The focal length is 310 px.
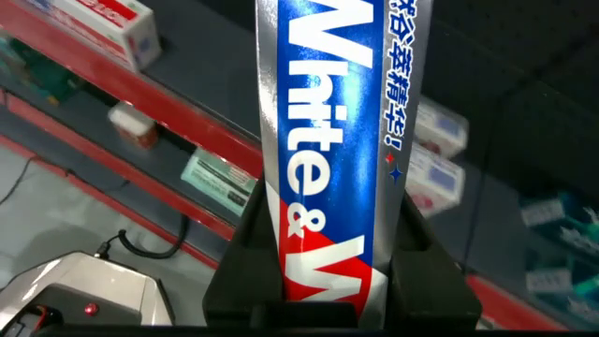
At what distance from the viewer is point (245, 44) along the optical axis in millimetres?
378

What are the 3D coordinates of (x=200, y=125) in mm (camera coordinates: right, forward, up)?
(-102, 326, 49)

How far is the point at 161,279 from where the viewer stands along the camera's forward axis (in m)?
1.055

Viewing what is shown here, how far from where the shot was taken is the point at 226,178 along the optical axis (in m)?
0.688

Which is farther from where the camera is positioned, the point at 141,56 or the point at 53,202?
the point at 53,202

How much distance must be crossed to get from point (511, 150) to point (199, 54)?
435 millimetres

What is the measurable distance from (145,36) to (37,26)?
0.134 metres

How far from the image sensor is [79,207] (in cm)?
108.3

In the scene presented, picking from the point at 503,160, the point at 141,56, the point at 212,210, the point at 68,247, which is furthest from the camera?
the point at 68,247

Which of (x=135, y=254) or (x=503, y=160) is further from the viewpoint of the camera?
(x=135, y=254)

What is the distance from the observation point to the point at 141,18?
301 millimetres

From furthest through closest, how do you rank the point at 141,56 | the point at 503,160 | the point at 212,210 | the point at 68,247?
the point at 68,247 > the point at 212,210 > the point at 503,160 > the point at 141,56

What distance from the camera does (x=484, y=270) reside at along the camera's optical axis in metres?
0.334

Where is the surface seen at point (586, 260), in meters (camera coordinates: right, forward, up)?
(0.355, 0.370, -0.107)

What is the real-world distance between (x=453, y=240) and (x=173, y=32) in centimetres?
40.3

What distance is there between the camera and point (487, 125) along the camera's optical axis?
0.438 metres

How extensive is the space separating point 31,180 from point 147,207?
0.454 m

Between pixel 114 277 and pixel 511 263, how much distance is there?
39.63 inches

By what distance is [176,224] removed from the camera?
3.382 feet

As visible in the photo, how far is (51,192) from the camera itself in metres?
1.085

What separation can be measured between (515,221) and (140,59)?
1.561 ft

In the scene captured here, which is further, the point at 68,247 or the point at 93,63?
the point at 68,247

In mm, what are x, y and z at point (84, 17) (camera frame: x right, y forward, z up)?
(-210, 301, 155)
